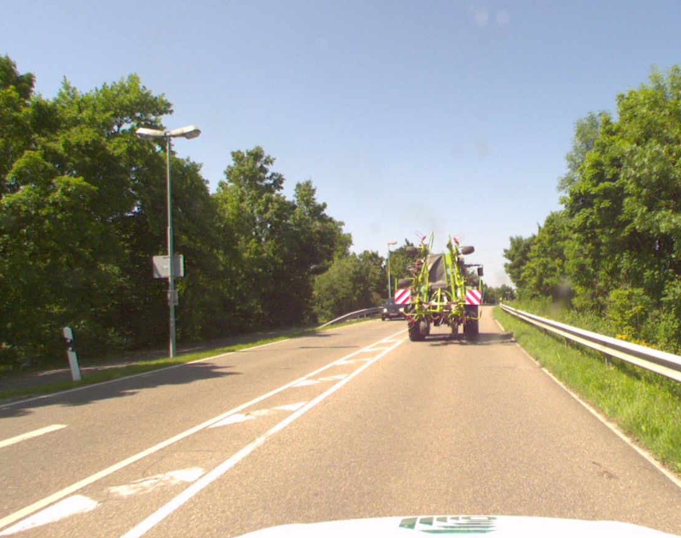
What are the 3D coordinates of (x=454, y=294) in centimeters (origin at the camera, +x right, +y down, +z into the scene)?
(342, 76, 1734)

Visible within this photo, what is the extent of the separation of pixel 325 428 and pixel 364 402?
1411 mm

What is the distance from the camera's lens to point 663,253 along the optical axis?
66.2ft

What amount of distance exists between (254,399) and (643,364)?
5.56m

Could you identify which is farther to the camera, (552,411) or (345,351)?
(345,351)

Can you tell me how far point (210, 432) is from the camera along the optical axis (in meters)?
6.98

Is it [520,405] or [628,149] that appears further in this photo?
[628,149]

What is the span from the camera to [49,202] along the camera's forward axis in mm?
18984

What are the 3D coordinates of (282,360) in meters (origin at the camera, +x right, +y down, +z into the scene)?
(-1.26, 2.16, 14.63)

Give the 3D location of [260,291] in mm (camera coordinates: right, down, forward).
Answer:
(-4299, 1313, 35556)

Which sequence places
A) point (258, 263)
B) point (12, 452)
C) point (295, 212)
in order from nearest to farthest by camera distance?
point (12, 452) → point (258, 263) → point (295, 212)

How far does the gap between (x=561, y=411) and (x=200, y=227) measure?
21.2m

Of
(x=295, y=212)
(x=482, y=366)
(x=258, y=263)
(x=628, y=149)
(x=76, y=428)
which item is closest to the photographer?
(x=76, y=428)

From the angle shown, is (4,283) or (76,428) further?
(4,283)

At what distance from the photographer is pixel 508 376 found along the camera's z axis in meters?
10.3

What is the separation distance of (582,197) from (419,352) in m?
10.3

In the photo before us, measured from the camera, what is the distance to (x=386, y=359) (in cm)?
1397

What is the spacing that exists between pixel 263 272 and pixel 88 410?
88.2 ft

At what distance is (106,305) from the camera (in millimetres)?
25010

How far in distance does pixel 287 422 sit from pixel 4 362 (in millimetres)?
14272

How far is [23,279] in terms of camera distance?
63.0 ft

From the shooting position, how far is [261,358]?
15.2 meters

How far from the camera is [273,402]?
879 centimetres
